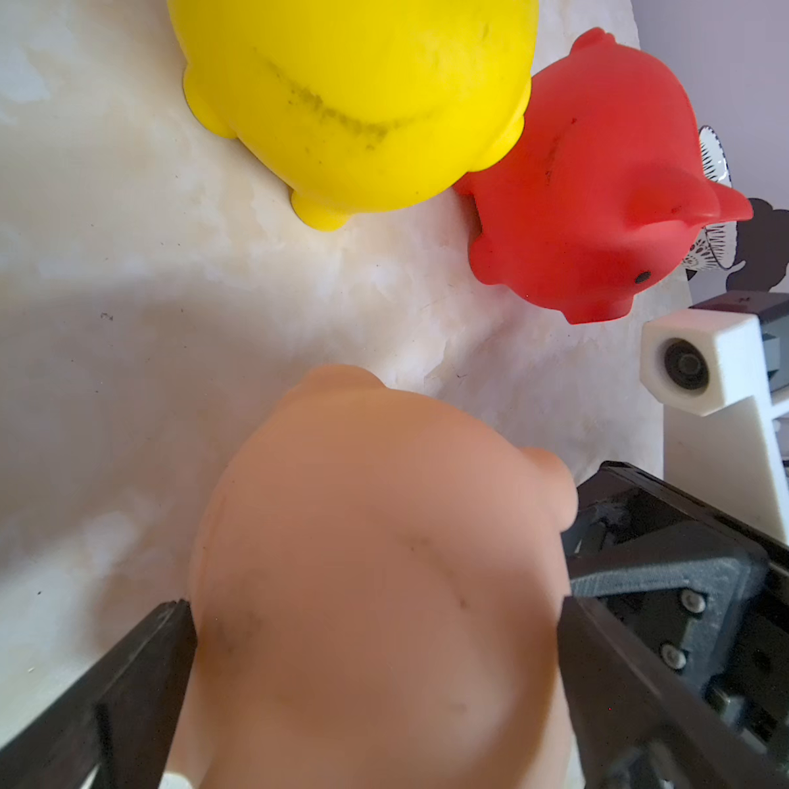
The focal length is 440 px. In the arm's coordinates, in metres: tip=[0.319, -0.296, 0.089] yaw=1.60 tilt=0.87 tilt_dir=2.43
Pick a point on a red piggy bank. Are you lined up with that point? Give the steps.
Red piggy bank: at (588, 191)
Going straight down, the gripper lands at: (370, 628)
Gap right in the image ≈ 0.121 m
Gap up in the image ≈ 0.136 m
Image right, in the arm's axes = (cos(yaw), sin(yaw)) = (cos(1.60), sin(1.60)) = (-0.029, 1.000)
Image up, in the arm's axes = (-sin(yaw), cos(yaw)) = (-1.000, -0.029)
Move = gap right × image right + gap up × image up = 0.121 × (-0.029, 1.000) + 0.136 × (-1.000, -0.029) = (-0.140, 0.117) m
New position = tip + move = (0.319, -0.296) + (-0.140, 0.117) = (0.179, -0.179) m
Distance to move = √((-0.140)² + 0.117²) = 0.182 m
Lined up (within 0.02 m)? 0.182 ≥ 0.02, so no
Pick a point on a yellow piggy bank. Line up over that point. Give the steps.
Yellow piggy bank: at (350, 96)
Going straight down, the gripper lands at: (370, 628)
Gap right in the image ≈ 0.000 m
Gap up in the image ≈ 0.121 m
Image right, in the arm's axes = (cos(yaw), sin(yaw)) = (cos(1.60), sin(1.60)) = (-0.029, 1.000)
Image up, in the arm's axes = (-sin(yaw), cos(yaw)) = (-1.000, -0.029)
Move = gap right × image right + gap up × image up = 0.000 × (-0.029, 1.000) + 0.121 × (-1.000, -0.029) = (-0.121, -0.004) m
New position = tip + move = (0.319, -0.296) + (-0.121, -0.004) = (0.198, -0.300) m
Distance to move = √((-0.121)² + (-0.004)²) = 0.121 m
Lined up already (within 0.02 m)? 0.121 ≥ 0.02, so no
